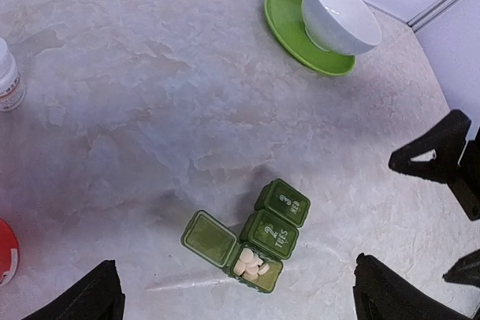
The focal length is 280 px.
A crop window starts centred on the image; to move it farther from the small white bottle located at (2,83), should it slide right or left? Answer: right
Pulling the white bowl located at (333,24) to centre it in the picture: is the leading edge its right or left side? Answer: left
